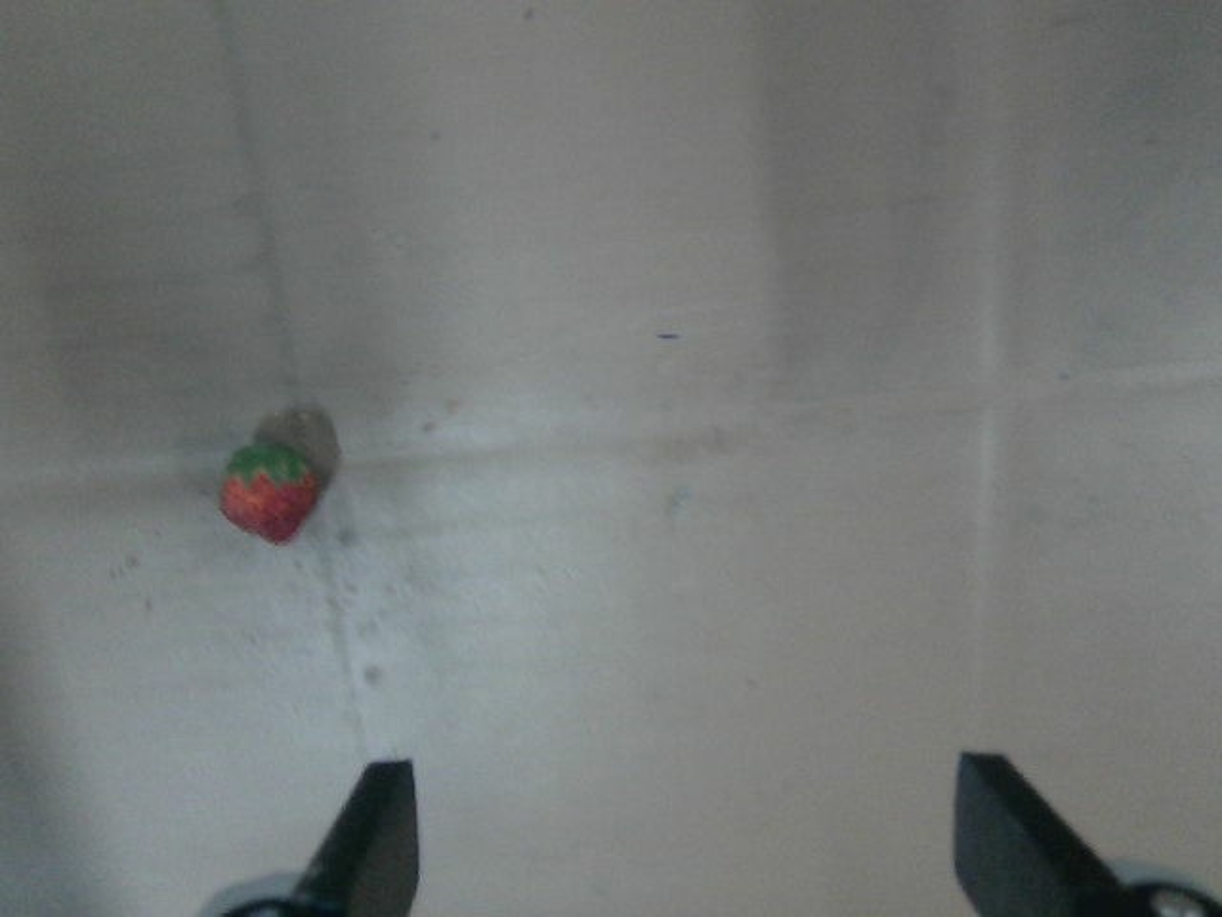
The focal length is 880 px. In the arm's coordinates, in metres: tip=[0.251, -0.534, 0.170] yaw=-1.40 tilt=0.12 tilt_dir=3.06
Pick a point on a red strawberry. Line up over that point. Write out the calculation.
Red strawberry: pixel (270, 495)
Where the gripper would land: (662, 519)
Offset right in the picture ≈ -0.134 m
Offset up in the picture ≈ 0.018 m
Picture right, in the arm's axes = (cos(yaw), sin(yaw)) = (cos(-1.40), sin(-1.40)) = (0.170, -0.985)
Picture up, in the arm's axes = (-sin(yaw), cos(yaw)) = (0.985, 0.170)
Move = offset right × picture right + offset up × picture up = -0.134 × (0.170, -0.985) + 0.018 × (0.985, 0.170) = (-0.005, 0.135) m
Goal = tip + move = (0.251, -0.534) + (-0.005, 0.135) = (0.246, -0.399) m
Distance to move = √((-0.005)² + 0.135²) = 0.135 m
Lined up before the move (within 0.02 m)? 0.135 ≥ 0.02, so no
